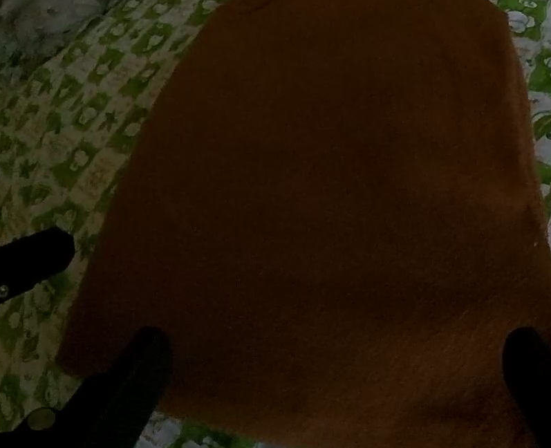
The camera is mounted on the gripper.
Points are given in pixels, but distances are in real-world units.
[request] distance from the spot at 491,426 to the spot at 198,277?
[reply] 13.2 centimeters
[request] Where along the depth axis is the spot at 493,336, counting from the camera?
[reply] 13.2 centimeters
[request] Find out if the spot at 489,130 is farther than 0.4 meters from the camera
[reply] no
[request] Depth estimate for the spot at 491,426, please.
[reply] 12.0 centimeters
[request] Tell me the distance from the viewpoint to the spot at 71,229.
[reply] 28.7 centimeters
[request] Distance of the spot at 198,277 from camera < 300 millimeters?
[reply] yes
